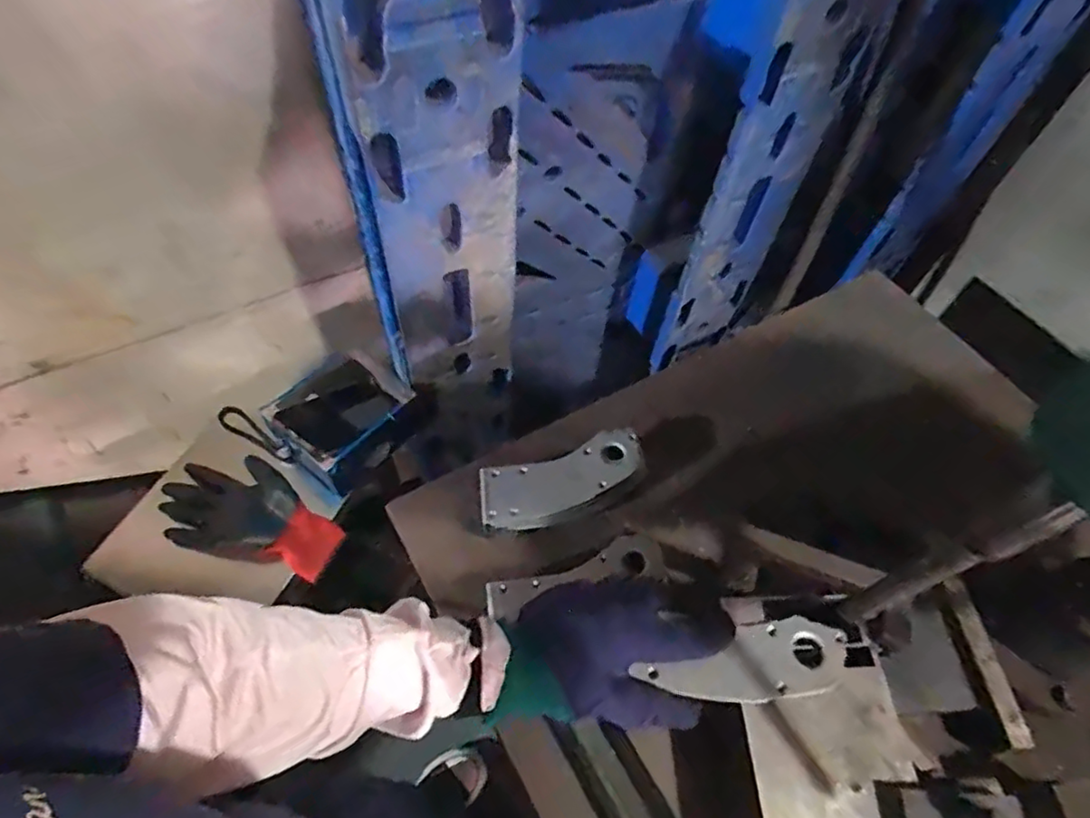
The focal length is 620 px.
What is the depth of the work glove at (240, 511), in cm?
76.1
